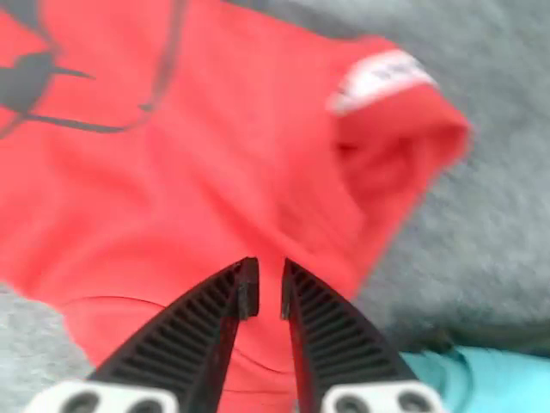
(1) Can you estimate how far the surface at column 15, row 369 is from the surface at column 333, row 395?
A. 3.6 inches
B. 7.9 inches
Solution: B
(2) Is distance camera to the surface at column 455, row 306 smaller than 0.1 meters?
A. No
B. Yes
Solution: A
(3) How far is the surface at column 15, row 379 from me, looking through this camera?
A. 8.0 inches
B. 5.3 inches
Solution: A
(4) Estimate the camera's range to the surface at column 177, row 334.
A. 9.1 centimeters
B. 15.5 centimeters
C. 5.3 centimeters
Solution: A
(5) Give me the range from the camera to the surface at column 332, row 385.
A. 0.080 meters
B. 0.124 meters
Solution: A
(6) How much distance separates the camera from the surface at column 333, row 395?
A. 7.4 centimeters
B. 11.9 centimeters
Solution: A
